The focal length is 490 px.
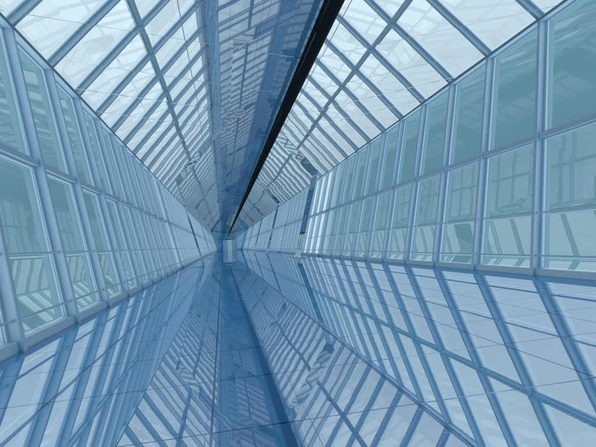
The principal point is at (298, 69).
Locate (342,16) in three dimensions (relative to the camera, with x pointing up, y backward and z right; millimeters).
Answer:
(714, -6525, 590)

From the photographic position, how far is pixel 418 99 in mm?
14279

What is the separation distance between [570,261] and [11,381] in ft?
138

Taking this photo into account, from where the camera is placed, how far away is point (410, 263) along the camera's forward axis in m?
13.0

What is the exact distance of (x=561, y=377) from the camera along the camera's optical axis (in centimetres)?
267

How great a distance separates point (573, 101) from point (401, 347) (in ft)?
153

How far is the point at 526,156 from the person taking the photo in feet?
128

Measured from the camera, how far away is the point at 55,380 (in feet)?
11.7

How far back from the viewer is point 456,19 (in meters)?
8.03

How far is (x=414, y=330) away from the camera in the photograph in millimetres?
4258

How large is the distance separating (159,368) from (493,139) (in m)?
38.4

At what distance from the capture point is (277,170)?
21.2 m

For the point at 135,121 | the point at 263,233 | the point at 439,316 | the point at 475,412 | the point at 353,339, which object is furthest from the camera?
the point at 263,233

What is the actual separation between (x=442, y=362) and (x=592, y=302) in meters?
2.65

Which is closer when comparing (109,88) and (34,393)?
(34,393)

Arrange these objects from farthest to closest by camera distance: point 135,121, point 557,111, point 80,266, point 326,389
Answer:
point 557,111
point 80,266
point 135,121
point 326,389

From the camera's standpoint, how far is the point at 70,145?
9.38 meters

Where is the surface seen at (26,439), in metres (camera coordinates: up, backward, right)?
(-1.82, -2.43, -1.34)

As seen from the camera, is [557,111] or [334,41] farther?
[557,111]

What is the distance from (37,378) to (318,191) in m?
23.1

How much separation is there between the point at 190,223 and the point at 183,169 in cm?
506

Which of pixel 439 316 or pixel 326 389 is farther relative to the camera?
pixel 439 316

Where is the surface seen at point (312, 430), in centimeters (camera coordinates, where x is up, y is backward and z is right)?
(-163, -222, 6)
